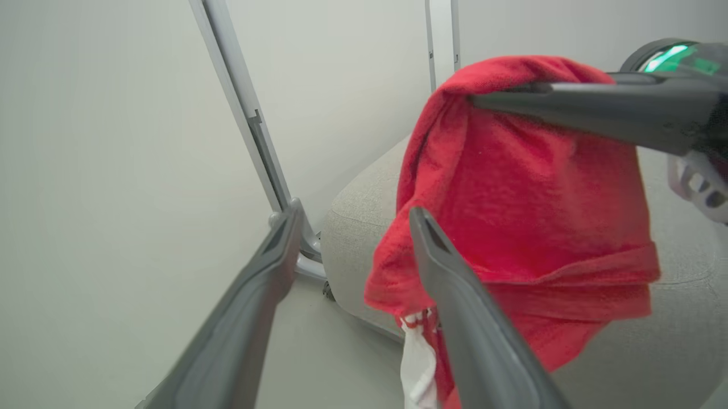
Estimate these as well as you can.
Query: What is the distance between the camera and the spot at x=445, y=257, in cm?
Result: approx. 7.8 cm
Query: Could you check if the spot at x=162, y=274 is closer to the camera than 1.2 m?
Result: yes
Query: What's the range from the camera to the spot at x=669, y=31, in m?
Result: approx. 0.808 m
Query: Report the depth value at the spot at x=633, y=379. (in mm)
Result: approx. 274 mm
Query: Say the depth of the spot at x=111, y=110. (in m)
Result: approx. 0.455 m
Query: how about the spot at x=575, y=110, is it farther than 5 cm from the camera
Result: yes
